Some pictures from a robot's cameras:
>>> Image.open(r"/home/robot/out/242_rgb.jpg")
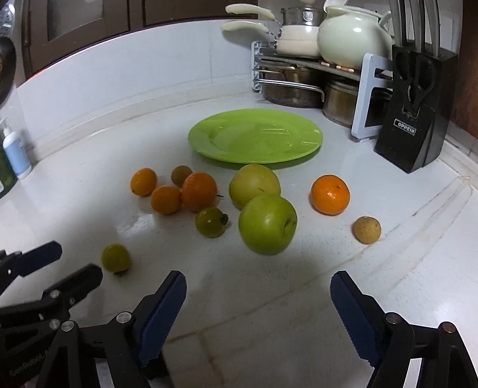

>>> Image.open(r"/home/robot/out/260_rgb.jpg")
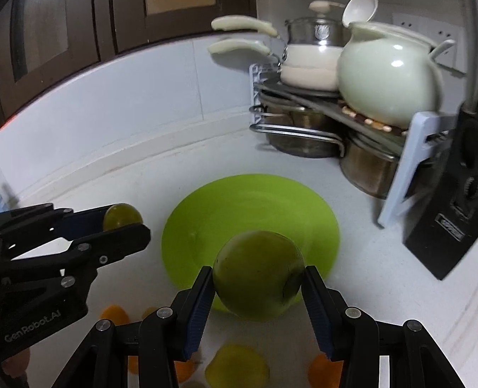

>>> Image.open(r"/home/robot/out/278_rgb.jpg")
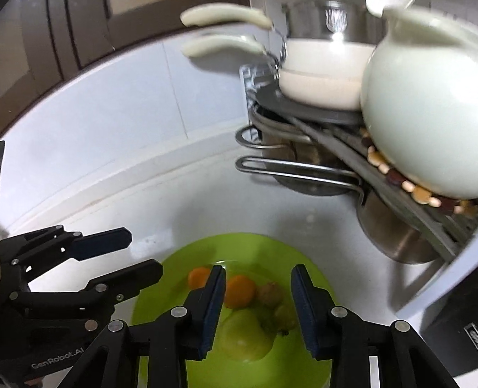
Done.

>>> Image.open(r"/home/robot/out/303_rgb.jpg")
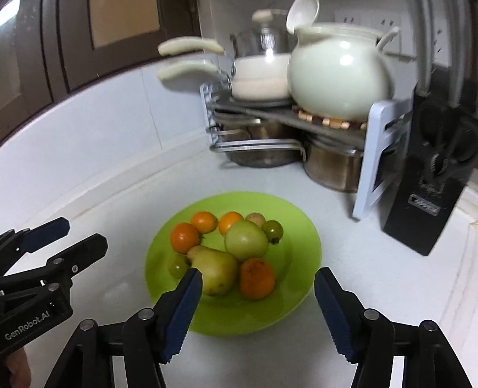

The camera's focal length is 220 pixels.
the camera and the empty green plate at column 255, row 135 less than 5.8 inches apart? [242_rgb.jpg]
no
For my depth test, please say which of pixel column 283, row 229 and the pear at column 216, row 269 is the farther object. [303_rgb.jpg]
pixel column 283, row 229
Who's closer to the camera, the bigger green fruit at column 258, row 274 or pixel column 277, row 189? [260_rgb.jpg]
the bigger green fruit at column 258, row 274
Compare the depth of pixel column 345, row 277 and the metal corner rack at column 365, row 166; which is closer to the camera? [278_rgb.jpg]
the metal corner rack at column 365, row 166
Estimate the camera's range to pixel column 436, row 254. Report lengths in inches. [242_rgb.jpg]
approx. 6.3 inches
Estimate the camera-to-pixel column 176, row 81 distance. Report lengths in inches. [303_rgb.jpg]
approx. 17.3 inches
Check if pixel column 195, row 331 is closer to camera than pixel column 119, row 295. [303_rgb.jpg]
yes
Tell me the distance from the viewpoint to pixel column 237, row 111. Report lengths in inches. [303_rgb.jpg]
approx. 15.2 inches
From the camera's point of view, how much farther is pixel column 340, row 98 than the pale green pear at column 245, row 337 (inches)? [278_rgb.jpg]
approx. 2.4 inches
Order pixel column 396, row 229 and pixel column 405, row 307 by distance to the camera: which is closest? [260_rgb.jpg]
pixel column 405, row 307
